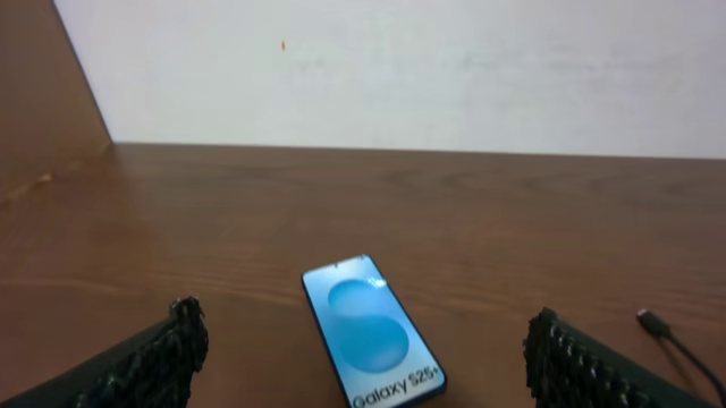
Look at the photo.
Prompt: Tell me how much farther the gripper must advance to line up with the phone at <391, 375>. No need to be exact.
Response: 118 mm

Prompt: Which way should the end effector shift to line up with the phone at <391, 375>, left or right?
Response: Right

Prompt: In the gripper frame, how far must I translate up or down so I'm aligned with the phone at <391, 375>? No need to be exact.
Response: Down: 161 mm

